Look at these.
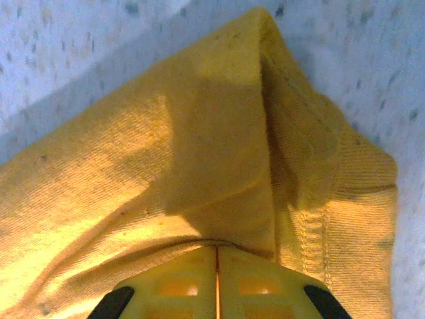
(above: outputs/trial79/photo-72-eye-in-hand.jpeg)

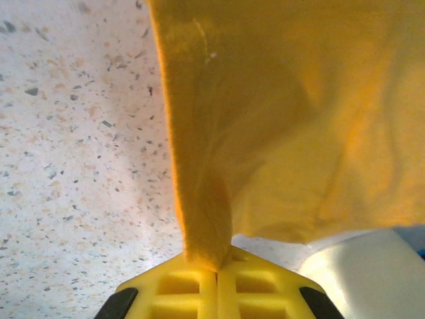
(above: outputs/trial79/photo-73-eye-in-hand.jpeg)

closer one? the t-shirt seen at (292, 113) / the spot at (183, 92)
The spot at (183, 92).
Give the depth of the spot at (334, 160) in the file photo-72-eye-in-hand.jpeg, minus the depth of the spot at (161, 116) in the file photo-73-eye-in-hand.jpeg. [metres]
-0.023 meters.
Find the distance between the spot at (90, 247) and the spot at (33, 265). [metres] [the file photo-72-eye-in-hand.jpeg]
0.025 meters.
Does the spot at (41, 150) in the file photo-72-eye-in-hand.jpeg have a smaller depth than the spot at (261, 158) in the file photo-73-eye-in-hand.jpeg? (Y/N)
Y.
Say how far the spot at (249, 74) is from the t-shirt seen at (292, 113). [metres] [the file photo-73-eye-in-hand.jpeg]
0.031 meters.
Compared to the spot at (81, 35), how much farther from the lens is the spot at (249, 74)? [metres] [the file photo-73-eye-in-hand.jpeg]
0.023 meters.
